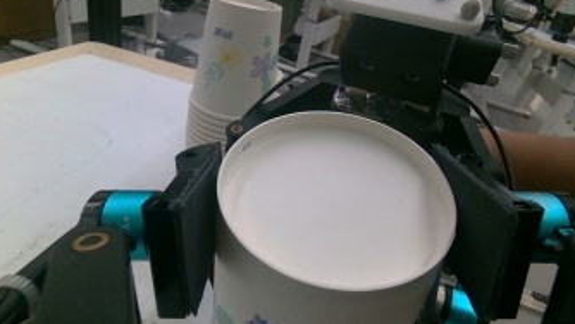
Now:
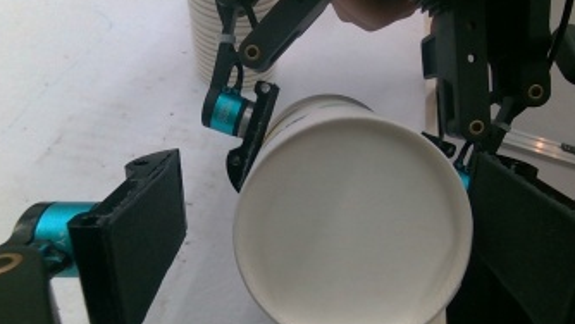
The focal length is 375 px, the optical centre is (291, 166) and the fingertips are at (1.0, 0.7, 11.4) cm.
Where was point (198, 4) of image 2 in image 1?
[196, 135]
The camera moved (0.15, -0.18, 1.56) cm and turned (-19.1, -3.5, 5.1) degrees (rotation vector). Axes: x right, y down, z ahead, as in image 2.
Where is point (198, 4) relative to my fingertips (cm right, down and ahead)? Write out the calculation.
Same point in image 1: (196, 135)
Lens distortion: small
With the camera's turn undone = (196, 135) rotated by (19.1, 3.5, -5.1) degrees = (205, 11)
Disparity in x = 205 − 198 = 7 px, too small to triangulate
Depth ≈ 26.6 cm
Right of the camera = (x − centre x) × depth / focal length = (198 − 291) × 26.6 / 375 = -6.6 cm
Down from the camera = (y − centre y) × depth / focal length = (4 − 166) × 26.6 / 375 = -11.5 cm
Offset = (right, down, depth) − fingertips = (-6.6, -11.5, 26.6) − (1.0, 0.7, 11.4) = (-7.6, -12.2, 15.2) cm
Between the fingers? no
